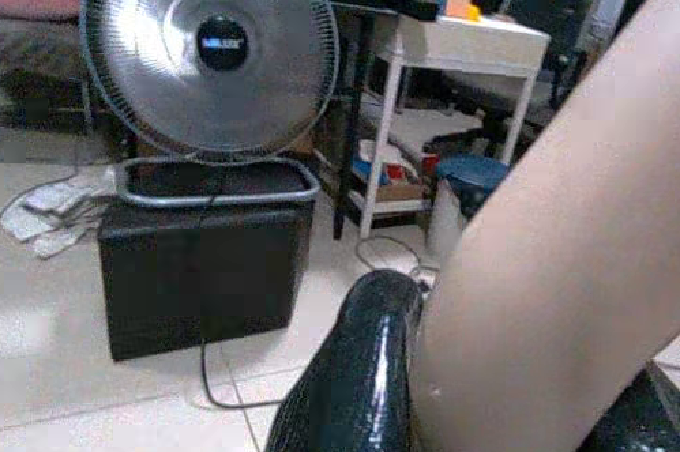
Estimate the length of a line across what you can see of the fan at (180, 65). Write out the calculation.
Physical size ≈ 40.7 cm
Edges: (89, 65), (337, 65)
Apparent size = 337 - 89 = 248 px
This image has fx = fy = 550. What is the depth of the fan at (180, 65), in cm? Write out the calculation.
Depth = focal length · physical size / apparent size = 550 · 40.7 / 248 = 90.3 cm
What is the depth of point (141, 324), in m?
1.001
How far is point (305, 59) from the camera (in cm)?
100.6
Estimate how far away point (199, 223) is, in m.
0.963
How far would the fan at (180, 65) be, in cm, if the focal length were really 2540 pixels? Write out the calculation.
Depth = focal length · physical size / apparent size = 2540 · 40.7 / 248 = 416.8 cm
